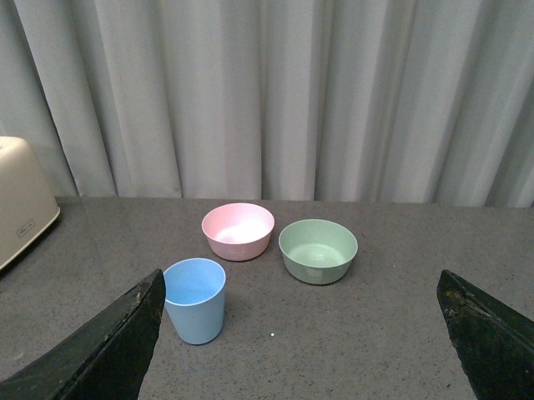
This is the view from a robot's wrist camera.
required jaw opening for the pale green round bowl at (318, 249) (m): 0.114
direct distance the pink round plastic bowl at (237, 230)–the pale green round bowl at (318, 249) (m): 0.150
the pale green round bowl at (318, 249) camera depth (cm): 55.0
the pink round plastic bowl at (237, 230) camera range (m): 0.601
